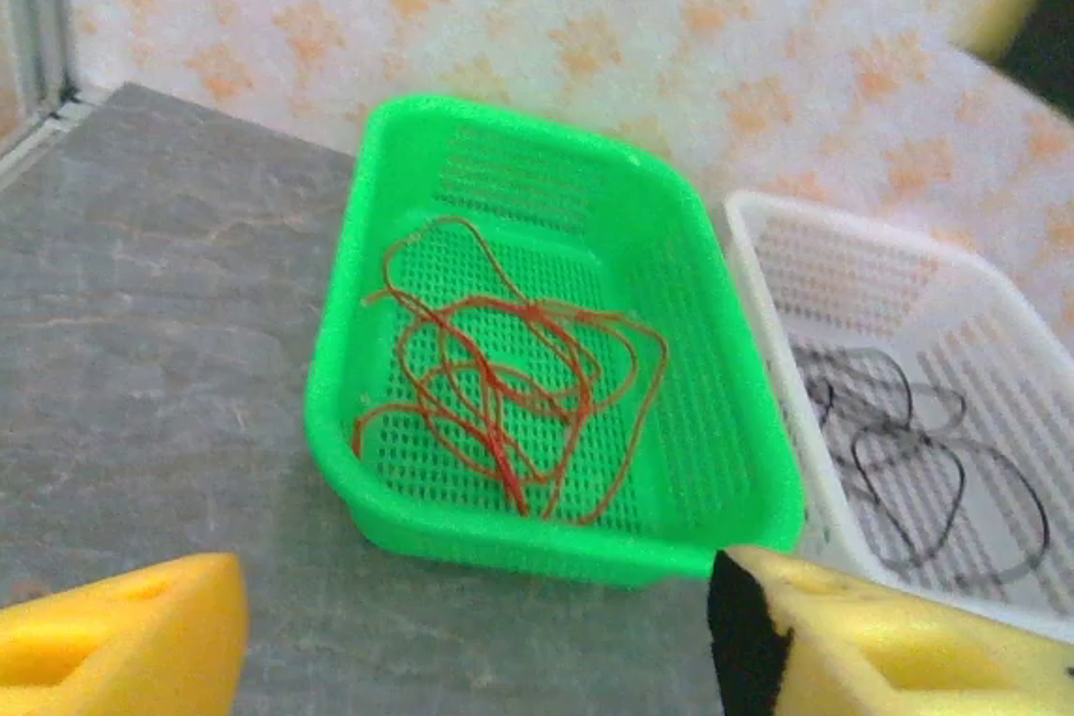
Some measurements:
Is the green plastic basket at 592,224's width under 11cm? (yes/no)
no

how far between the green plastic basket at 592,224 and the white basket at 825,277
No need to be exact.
21cm

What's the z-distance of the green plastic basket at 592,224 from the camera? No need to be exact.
63cm

